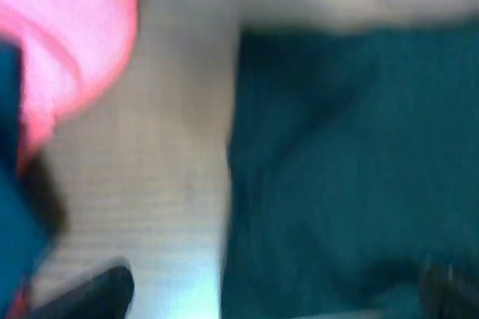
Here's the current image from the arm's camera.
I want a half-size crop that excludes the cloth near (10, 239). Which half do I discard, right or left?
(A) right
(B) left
(B) left
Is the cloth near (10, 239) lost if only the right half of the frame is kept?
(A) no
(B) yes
(B) yes
